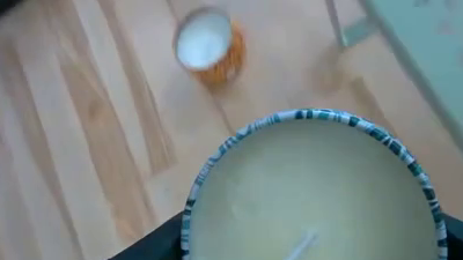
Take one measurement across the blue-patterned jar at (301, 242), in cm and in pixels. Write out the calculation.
Actual size ≈ 5.8 cm
Edges: (182, 242), (446, 242)
Size in the image = 446 − 182 = 264 px
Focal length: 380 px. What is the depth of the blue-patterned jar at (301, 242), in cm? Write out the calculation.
Distance = focal length × actual size / size in the image = 380 × 5.8 / 264 = 8.3 cm
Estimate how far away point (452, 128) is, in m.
0.147
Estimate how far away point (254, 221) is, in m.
0.088
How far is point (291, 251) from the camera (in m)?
0.089
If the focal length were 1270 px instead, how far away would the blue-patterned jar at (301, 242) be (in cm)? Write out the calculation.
Distance = focal length × actual size / size in the image = 1270 × 5.8 / 264 = 27.9 cm
